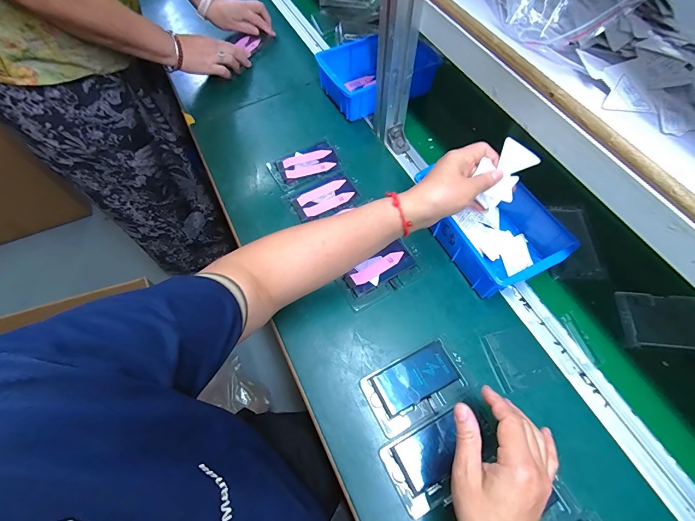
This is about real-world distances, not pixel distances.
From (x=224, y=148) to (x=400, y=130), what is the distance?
31.8 centimetres

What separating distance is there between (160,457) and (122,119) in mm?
698

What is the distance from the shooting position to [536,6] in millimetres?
314

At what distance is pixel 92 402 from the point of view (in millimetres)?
171

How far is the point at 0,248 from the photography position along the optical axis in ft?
4.41

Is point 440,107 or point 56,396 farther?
point 440,107

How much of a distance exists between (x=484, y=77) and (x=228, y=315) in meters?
0.38

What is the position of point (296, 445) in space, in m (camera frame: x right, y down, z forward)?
(-0.079, 0.285, 0.510)

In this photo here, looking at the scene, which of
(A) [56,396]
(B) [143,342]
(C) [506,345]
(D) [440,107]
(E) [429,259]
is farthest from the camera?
(D) [440,107]

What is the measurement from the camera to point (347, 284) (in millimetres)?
468

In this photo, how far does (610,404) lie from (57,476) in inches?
20.54

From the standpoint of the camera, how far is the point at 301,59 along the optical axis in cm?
72.0

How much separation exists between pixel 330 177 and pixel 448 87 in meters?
0.35

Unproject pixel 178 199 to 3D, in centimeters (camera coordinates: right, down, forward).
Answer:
(-47.7, -17.3, 94.1)

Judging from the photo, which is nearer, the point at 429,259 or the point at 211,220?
the point at 429,259

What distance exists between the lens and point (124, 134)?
0.68m

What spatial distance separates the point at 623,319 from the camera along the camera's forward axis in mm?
440

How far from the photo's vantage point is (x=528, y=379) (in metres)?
0.41

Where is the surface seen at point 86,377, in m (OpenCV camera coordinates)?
(-0.139, 0.062, 0.175)

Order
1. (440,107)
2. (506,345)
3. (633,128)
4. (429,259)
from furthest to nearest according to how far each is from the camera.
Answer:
(440,107) → (429,259) → (506,345) → (633,128)

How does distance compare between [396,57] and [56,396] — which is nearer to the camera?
[56,396]

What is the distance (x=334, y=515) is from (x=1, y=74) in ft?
2.69

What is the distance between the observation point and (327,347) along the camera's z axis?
0.44 m
